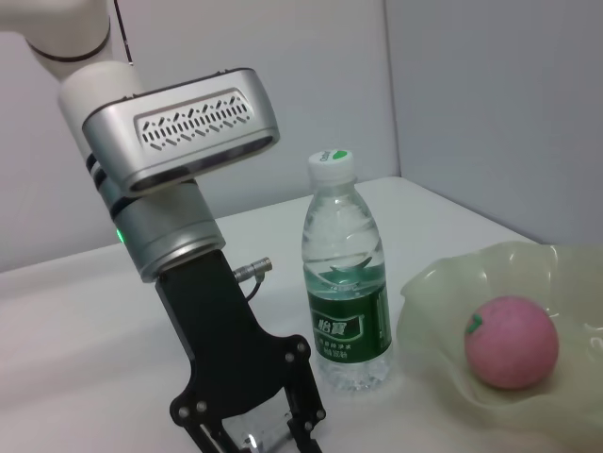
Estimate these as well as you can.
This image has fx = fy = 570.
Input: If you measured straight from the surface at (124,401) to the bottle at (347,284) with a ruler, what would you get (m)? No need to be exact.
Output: 0.21 metres
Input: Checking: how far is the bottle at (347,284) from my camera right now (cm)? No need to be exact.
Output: 39 centimetres
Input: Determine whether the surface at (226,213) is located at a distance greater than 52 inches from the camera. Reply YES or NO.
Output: NO
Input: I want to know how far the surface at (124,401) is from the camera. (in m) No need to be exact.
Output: 0.46 metres
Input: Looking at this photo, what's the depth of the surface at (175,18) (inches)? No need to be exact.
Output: 29 inches
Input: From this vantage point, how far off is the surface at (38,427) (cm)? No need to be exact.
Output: 44 centimetres
